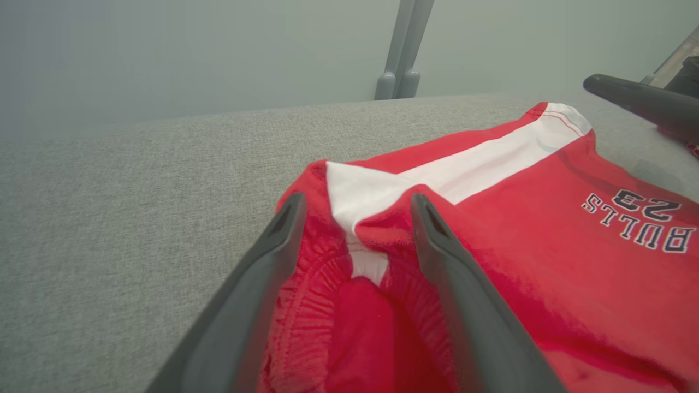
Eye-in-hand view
Q1. Depth check: which is nearer the camera, pixel (476,82) or the garment at (546,246)?
A1. garment at (546,246)

Q2. Which of pixel (451,174) and pixel (231,53) is at the greater distance from the camera?
A2. pixel (231,53)

Q3. Tell me which of pixel (250,43) and pixel (628,278) is more distant from the lens.
A3. pixel (250,43)

Q4. Order pixel (526,214) and pixel (246,22) by distance to the camera: which is closest?
A4. pixel (526,214)

Q5. Roughly how far is the garment at (546,246) from pixel (246,22) in the actual scene? In centimetres, please. Digits only.
A5. 47.9

Q6. Roughly how far is pixel (451,174) from pixel (526,214) in the actual scene? In centimetres, please. Digits only.
A6. 5.4

